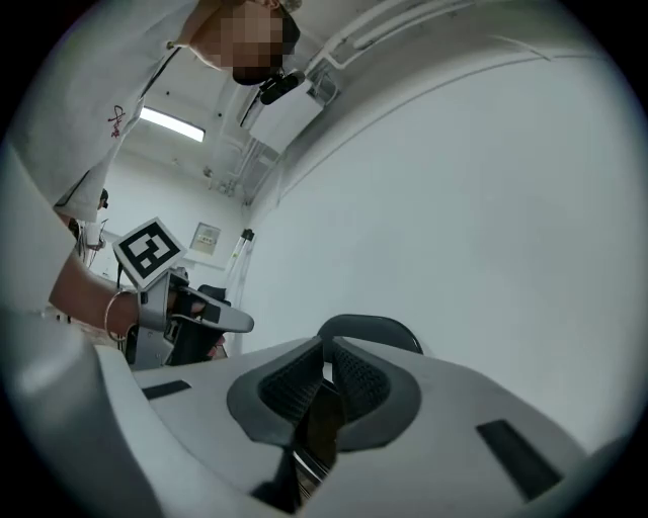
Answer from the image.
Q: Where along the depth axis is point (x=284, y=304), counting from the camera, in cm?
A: Roughly 101 centimeters.
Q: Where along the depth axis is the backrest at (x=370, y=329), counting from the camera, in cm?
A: Roughly 46 centimeters.
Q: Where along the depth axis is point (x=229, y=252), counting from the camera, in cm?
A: Roughly 282 centimeters.
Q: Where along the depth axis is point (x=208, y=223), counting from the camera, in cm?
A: Roughly 263 centimeters.
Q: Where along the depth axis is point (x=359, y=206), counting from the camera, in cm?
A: Roughly 72 centimeters.
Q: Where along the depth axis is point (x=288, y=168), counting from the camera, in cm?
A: Roughly 194 centimeters.
